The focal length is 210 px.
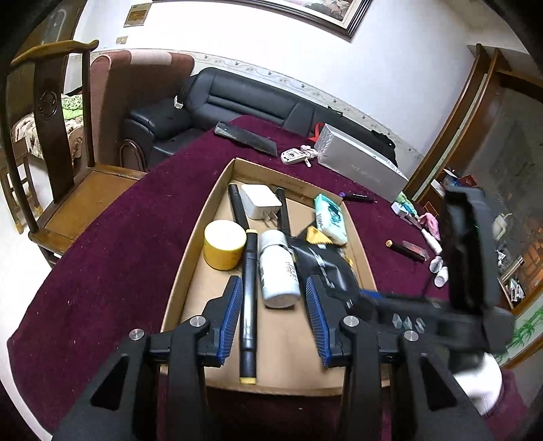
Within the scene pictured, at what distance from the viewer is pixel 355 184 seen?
544mm

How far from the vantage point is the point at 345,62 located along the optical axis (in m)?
1.167

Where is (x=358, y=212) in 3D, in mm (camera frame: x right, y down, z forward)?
(189, -37, 426)

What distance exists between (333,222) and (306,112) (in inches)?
51.94

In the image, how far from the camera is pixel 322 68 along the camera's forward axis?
1229mm

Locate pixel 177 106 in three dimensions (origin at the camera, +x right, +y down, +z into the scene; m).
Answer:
(-0.660, -0.853, 1.154)

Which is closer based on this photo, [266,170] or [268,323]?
[268,323]

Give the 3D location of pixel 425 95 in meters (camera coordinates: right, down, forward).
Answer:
(1.362, -1.187, 1.174)

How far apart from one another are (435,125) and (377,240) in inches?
75.88

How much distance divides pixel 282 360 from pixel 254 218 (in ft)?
0.560

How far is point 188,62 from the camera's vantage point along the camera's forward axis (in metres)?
1.124

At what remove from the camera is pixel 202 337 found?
72mm

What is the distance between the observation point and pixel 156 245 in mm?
177

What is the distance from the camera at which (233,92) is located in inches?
47.85

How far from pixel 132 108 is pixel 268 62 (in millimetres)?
1059

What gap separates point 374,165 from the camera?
506mm

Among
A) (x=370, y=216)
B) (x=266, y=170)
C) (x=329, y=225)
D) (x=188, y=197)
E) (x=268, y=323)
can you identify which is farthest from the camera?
(x=370, y=216)

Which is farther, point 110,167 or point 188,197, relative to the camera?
point 110,167

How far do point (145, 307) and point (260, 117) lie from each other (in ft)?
4.741

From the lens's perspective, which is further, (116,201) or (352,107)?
(352,107)

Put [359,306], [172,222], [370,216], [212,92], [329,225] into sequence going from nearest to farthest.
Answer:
1. [359,306]
2. [172,222]
3. [329,225]
4. [370,216]
5. [212,92]

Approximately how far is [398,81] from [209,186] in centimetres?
187.3

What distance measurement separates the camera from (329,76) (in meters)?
1.268
